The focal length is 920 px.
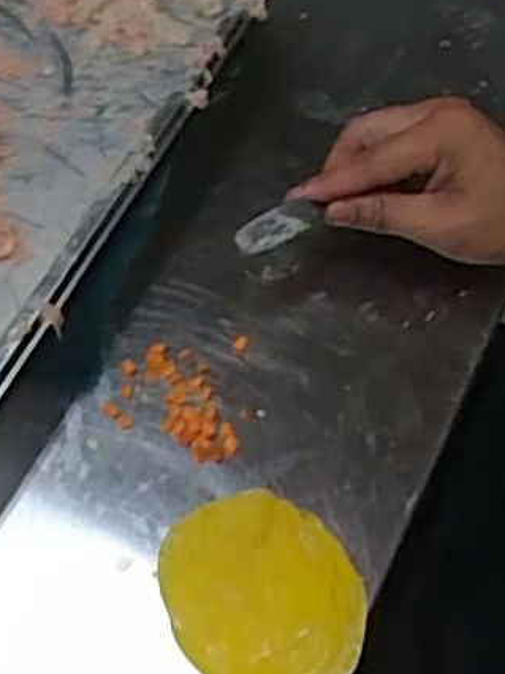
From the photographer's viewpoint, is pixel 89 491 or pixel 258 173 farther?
pixel 258 173

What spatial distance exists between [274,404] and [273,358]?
1.05 inches

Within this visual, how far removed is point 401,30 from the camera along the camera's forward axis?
609 millimetres

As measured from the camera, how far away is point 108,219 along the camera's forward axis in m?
0.45

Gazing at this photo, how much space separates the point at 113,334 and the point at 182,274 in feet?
0.18

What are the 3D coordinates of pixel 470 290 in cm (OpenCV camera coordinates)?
(11.7, -2.5, 51.3)

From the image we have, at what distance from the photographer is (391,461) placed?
0.46 meters

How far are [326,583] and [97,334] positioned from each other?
6.91 inches

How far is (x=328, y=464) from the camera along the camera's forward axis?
18.10 inches

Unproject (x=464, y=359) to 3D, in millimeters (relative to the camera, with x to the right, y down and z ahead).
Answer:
(110, 12, 494)

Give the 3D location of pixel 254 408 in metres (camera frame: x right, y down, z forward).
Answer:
(0.000, 0.037, 0.473)

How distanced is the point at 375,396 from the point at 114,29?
29.2 cm

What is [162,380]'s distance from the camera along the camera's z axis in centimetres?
47.8

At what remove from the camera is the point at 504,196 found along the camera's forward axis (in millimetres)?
466

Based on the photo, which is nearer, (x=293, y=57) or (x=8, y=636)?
(x=8, y=636)

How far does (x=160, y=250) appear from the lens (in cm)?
51.7

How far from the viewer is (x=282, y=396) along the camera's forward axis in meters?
0.48

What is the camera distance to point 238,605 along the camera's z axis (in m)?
0.42

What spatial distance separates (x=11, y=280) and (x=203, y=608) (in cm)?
20.9

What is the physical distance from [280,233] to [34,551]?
202 mm

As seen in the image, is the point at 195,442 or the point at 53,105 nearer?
the point at 195,442
